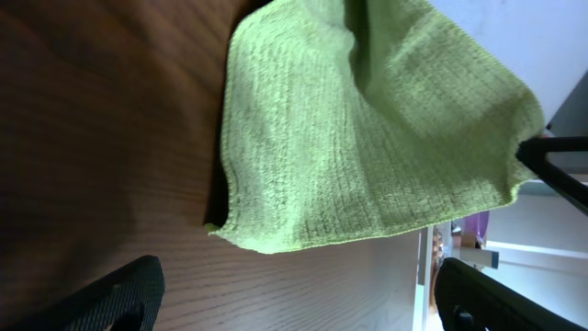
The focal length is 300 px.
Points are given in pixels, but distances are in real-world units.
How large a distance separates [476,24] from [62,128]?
0.725 meters

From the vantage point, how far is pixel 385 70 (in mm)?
245

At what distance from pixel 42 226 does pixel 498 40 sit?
81.3cm

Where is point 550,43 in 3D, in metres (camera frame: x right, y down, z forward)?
(0.550, -0.264, 0.638)

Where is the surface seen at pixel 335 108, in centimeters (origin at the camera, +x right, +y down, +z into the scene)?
(3.3, -4.9, 25.0)

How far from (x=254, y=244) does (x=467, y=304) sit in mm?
115

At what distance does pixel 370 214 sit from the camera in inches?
9.01

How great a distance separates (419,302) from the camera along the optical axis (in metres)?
0.999

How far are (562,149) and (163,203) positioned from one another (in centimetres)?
23.7

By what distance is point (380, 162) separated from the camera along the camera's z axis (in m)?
0.245

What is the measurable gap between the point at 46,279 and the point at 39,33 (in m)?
0.072

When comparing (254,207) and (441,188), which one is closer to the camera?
(254,207)

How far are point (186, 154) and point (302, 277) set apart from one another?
0.500 feet

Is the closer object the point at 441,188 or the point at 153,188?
the point at 153,188

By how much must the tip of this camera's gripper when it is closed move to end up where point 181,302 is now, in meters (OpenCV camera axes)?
(-0.051, 0.028, 0.039)

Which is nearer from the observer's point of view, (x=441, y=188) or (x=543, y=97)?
(x=441, y=188)

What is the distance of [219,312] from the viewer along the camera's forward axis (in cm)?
15.6

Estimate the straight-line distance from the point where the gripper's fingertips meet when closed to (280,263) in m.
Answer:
0.118

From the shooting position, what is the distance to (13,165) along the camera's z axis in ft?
0.265

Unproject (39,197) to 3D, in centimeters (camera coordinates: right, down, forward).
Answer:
(-7.5, 0.9, 8.6)

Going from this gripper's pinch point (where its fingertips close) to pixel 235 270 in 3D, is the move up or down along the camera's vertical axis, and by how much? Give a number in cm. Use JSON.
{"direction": "down", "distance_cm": 2.4}

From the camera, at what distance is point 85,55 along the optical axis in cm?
9.5

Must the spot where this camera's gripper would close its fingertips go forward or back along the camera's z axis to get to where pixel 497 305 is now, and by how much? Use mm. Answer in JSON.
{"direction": "back", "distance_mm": 28}

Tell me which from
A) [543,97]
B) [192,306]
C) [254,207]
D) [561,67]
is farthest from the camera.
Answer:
[543,97]

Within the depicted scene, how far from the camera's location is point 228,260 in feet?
0.526

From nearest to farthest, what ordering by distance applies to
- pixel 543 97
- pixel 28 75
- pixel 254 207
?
pixel 28 75 < pixel 254 207 < pixel 543 97

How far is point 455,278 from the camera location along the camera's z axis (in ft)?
0.276
